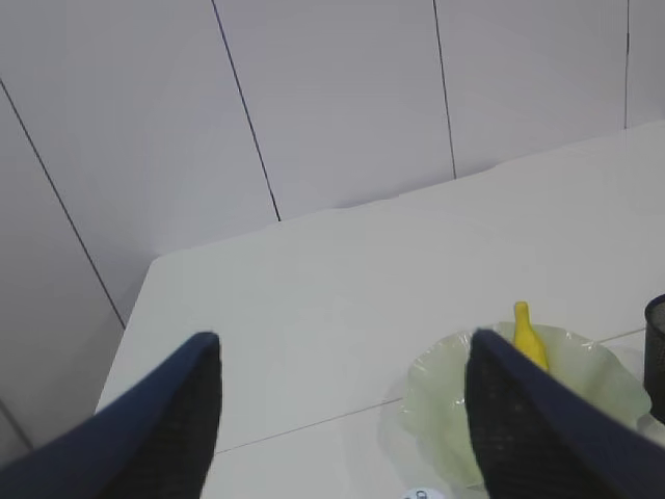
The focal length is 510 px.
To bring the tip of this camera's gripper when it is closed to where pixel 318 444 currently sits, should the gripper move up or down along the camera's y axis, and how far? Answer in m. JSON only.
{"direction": "down", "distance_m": 0.195}

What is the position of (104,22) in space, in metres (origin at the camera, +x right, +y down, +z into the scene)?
(-0.384, -0.353, 0.867)

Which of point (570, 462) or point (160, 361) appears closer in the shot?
point (570, 462)

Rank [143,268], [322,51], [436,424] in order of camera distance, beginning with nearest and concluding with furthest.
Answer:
[436,424] → [322,51] → [143,268]

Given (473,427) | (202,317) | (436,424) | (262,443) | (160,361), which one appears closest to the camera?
(473,427)

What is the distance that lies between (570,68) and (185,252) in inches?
34.01

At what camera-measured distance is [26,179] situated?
0.971 metres

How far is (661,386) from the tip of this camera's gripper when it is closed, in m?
0.482

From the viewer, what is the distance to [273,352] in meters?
0.704

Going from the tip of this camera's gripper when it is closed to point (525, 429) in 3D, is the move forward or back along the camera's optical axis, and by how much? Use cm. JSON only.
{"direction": "back", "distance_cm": 3.3}

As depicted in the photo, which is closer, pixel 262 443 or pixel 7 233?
pixel 262 443

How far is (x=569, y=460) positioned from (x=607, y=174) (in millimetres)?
1012

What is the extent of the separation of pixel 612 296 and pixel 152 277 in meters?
0.784

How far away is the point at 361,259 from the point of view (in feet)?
2.883

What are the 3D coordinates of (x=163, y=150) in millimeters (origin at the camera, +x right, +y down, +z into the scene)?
(-324, -158, 982)

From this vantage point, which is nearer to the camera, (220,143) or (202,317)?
(202,317)

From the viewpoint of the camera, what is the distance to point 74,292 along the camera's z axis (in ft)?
3.571

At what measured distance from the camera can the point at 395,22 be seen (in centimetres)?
93.3

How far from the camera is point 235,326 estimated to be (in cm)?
78.0

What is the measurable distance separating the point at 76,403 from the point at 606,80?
4.507 feet

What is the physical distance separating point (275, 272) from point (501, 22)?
0.625m

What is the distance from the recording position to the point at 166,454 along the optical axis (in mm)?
86

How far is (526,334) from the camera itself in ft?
1.745

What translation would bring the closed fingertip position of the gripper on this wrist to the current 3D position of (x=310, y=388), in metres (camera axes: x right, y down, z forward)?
(-0.030, 0.159, 0.507)

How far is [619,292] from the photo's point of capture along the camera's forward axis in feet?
2.169

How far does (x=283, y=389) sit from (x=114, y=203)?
0.587 metres

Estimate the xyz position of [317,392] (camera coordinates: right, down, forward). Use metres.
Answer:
(-0.019, 0.193, 0.619)
